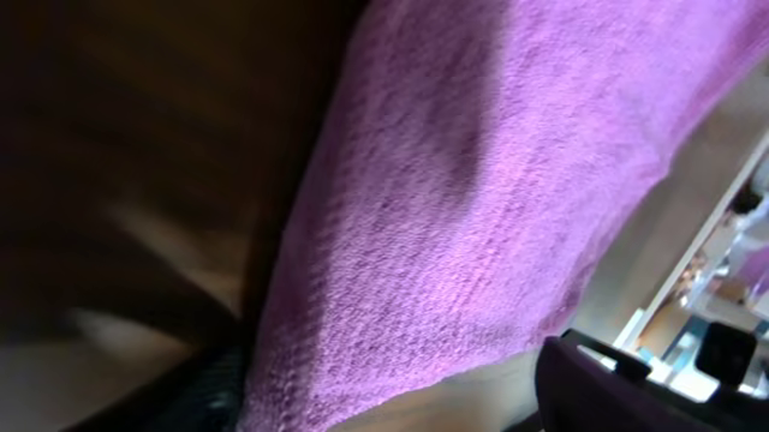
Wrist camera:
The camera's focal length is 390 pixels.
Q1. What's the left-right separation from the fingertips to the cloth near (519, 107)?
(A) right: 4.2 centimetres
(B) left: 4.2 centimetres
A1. (A) right: 4.2 centimetres

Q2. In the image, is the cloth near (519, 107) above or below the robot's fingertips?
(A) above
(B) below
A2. (A) above

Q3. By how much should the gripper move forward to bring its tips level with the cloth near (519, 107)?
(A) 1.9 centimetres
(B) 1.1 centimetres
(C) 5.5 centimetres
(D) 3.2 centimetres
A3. (C) 5.5 centimetres

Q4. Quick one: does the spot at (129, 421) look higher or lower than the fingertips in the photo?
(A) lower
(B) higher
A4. (A) lower

